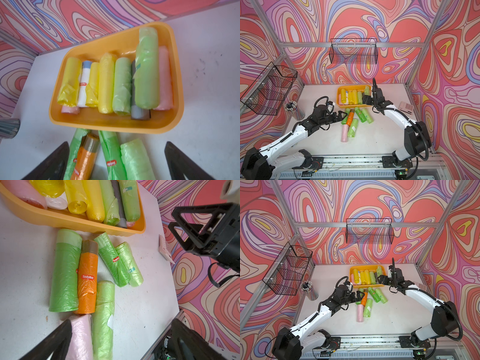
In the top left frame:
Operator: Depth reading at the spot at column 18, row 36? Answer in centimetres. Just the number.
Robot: 53.6
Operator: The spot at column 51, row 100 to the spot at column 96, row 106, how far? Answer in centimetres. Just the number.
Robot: 14.1
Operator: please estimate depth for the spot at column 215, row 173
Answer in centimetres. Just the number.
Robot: 18.9
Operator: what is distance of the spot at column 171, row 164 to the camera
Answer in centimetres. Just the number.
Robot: 8.8
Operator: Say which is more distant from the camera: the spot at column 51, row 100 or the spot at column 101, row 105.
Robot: spot at column 51, row 100
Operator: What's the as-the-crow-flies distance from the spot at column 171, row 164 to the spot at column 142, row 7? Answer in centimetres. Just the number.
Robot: 41.2
